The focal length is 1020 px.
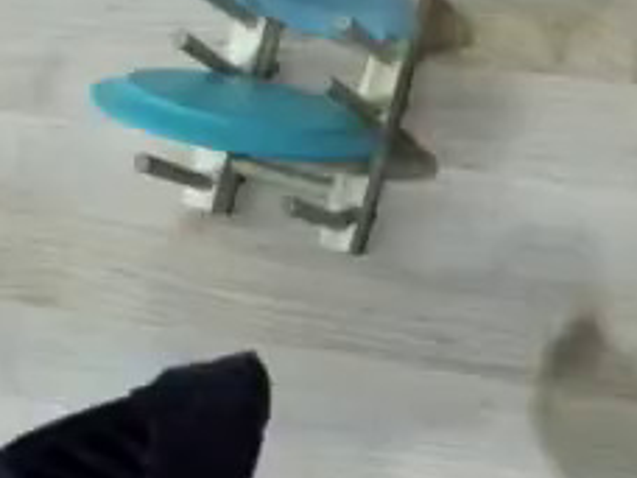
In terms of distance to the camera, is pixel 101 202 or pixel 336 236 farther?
pixel 101 202

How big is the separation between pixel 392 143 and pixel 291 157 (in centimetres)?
9.5

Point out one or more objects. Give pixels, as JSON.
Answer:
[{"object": "small wooden dish rack", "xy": [319, 171]}]

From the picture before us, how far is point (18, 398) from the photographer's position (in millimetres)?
526

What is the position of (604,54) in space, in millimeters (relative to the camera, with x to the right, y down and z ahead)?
(124, -81, 437)

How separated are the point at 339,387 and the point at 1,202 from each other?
0.195 meters

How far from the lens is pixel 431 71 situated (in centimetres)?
46.4

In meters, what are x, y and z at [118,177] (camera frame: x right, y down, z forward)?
(-0.093, -0.029, 0.516)

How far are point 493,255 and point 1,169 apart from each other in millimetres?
250

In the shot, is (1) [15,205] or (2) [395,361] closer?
(2) [395,361]

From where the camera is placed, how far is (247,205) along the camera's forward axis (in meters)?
0.491

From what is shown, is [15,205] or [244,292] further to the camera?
[15,205]

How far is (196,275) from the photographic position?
498 millimetres

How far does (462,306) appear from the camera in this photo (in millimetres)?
451

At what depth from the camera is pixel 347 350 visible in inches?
18.44

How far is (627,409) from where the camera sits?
422mm

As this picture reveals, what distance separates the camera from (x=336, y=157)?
15.35 inches

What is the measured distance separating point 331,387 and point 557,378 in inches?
4.10
